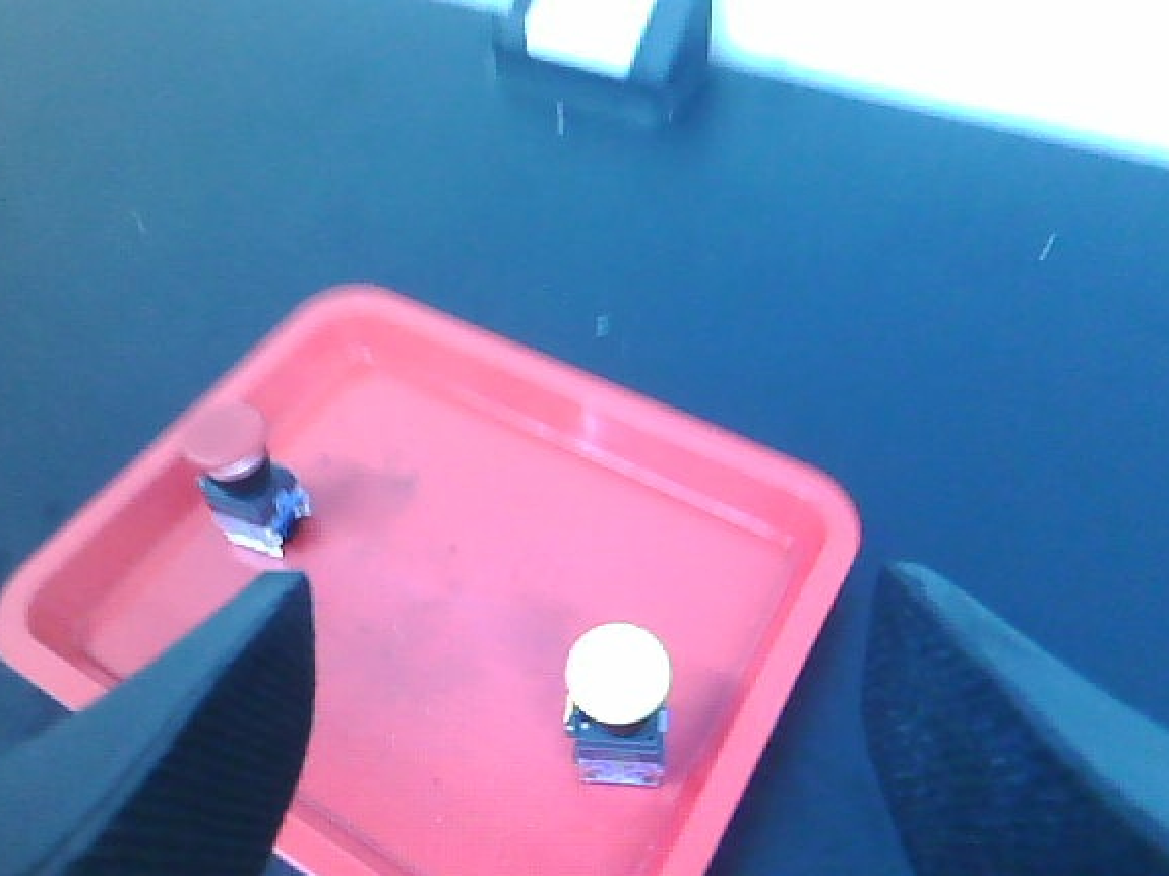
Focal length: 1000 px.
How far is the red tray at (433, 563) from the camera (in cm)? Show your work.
Physical size ≈ 27.1 cm
Endpoints: (292, 860), (534, 352)
Apparent size = sqrt((534 - 292)^2 + (860 - 352)^2) = 563 px
Distance = focal length * physical size / apparent size = 1000 * 27.1 / 563 = 48.1 cm
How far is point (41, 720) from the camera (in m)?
0.451
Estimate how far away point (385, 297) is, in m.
0.583
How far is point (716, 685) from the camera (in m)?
0.449
